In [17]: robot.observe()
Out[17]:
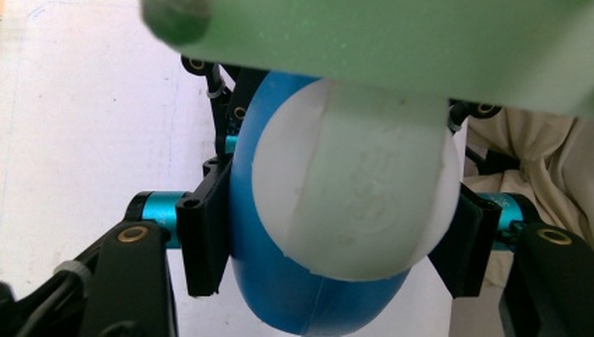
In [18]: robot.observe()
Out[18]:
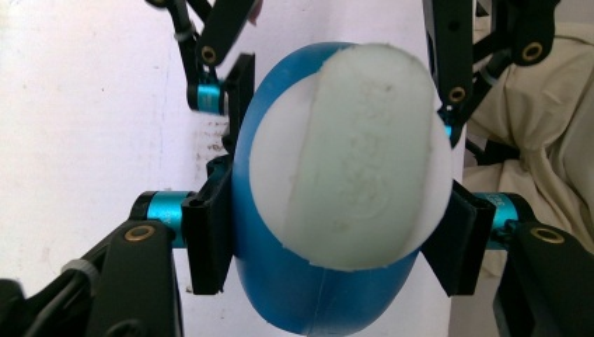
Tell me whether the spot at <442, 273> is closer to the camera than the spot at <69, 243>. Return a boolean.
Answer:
True
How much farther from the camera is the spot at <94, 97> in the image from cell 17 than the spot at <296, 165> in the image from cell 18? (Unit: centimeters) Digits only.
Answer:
26.0
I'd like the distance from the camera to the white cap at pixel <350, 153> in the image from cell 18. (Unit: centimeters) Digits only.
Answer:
5.9
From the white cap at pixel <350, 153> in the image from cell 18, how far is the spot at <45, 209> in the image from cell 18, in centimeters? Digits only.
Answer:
37.4
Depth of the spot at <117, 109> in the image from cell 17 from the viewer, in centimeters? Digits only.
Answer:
32.2
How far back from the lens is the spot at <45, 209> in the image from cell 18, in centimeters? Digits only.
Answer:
31.2
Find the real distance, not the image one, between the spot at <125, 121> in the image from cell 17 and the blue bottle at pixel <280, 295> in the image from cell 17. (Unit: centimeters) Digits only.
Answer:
30.8
